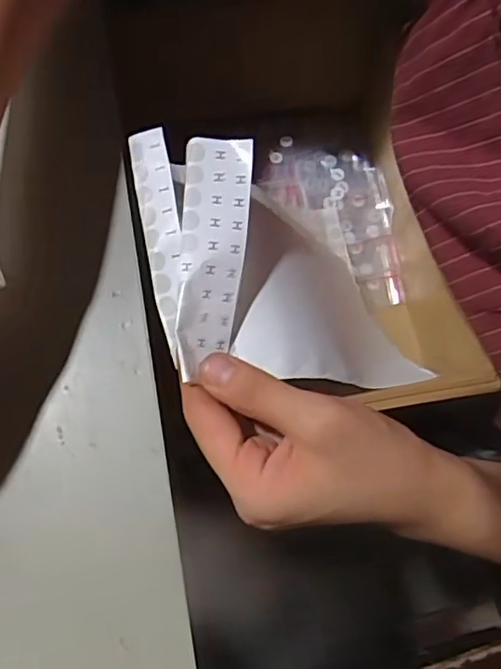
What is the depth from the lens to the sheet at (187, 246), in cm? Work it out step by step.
Opposite edges: (193, 138), (193, 381)
True size parallel to the image plane: about 12.4 cm
Size in pixels = 381 - 138 = 243 px
Focal length: about 600 px
Depth = focal length * true size / size in pixels = 600 * 12.4 / 243 = 30.6 cm
